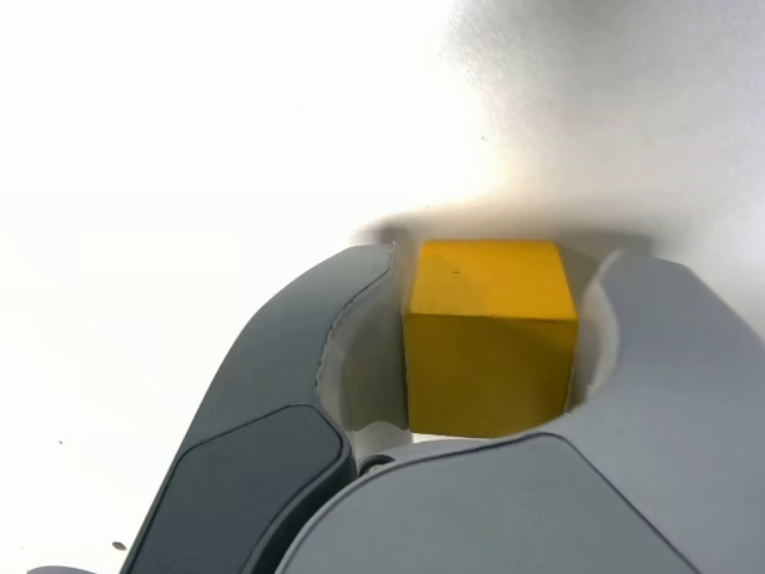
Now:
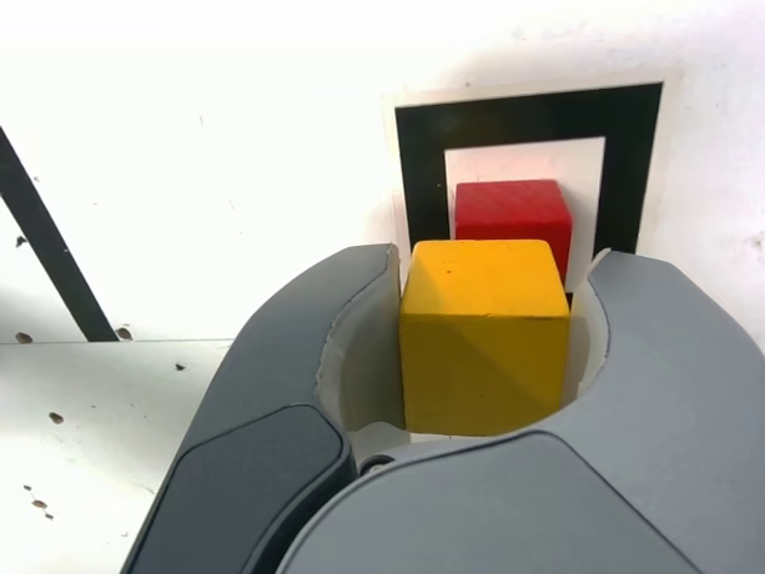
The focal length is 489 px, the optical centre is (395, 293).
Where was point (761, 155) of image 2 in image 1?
out of view
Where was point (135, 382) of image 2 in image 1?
out of view
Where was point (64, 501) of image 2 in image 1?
out of view
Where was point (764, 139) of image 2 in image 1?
out of view
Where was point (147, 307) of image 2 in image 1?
out of view
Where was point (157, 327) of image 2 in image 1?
out of view
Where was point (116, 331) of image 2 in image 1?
out of view
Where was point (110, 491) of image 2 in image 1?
out of view
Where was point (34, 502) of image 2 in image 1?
out of view
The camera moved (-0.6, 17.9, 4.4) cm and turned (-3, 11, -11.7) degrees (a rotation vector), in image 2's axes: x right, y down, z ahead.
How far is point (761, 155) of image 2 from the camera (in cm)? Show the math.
Same point in image 1: out of view, so can't triangulate
Estimated depth ≈ 18.3 cm
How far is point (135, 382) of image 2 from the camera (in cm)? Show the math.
Same point in image 1: out of view, so can't triangulate
Estimated depth ≈ 28.9 cm
